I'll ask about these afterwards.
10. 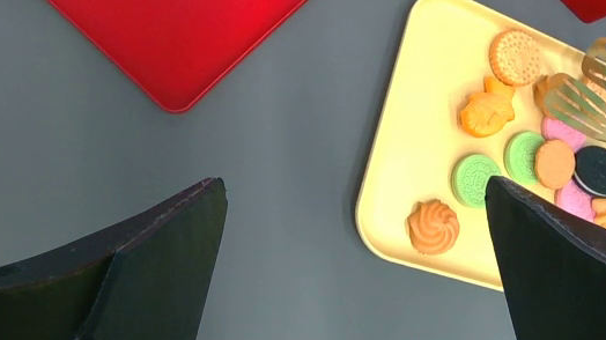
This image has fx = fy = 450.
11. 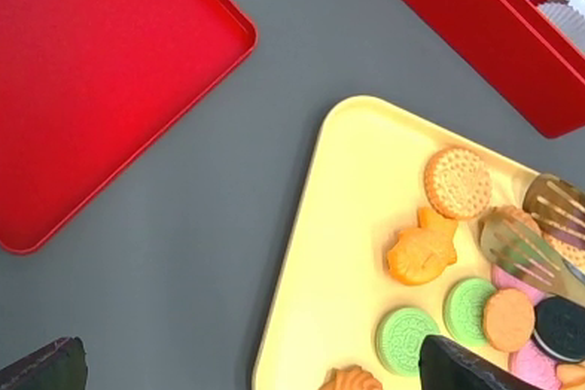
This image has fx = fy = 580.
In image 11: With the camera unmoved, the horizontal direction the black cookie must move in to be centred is left.
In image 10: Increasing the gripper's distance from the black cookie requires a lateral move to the left.
